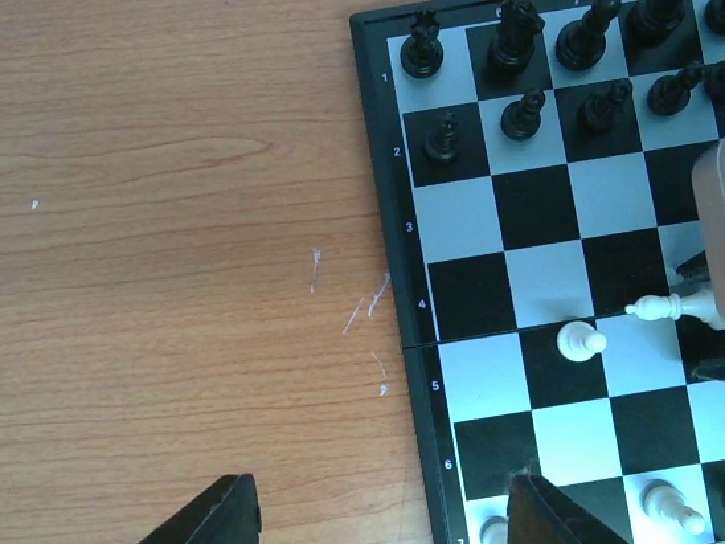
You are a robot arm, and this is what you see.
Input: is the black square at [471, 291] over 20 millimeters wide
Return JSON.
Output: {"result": true}
